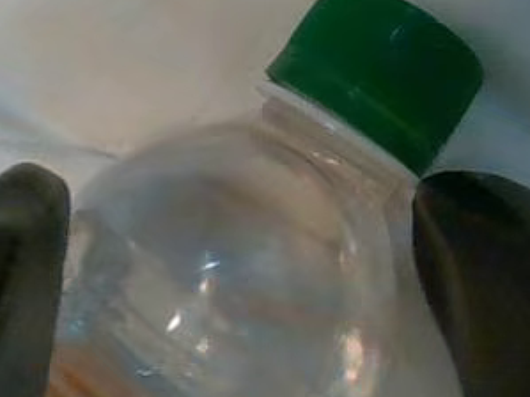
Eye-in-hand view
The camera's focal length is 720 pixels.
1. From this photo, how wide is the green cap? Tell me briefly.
Roughly 1.8 centimetres.
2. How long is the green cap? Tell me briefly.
Probably 2.6 centimetres.
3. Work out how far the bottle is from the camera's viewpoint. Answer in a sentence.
It's about 10.3 centimetres away.
